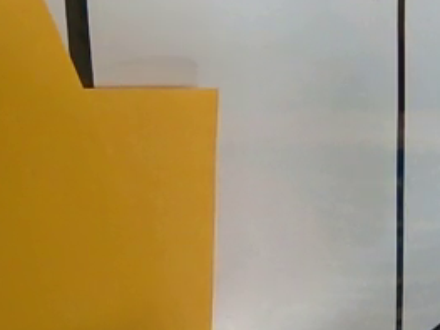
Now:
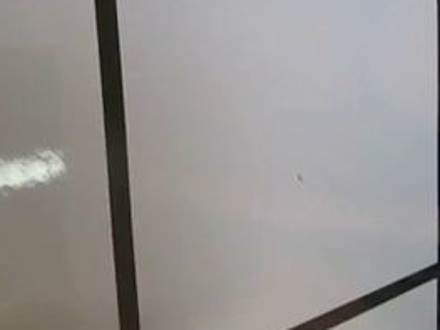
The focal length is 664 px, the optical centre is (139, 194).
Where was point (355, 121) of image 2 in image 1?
out of view
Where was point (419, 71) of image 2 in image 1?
out of view
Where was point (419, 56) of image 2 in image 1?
out of view
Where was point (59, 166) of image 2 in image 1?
out of view
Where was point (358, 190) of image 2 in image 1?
out of view
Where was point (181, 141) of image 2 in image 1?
out of view
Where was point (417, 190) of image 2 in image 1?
out of view
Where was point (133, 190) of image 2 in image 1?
out of view
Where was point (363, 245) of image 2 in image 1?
out of view
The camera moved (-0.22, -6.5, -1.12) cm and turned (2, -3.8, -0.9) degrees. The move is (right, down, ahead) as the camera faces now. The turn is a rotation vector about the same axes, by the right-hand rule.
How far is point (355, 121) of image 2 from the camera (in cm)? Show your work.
Match in image 1: out of view, so can't triangulate
Depth ≈ 13.6 cm
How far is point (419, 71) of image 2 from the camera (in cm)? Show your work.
Match in image 1: out of view, so can't triangulate
Depth ≈ 15.1 cm
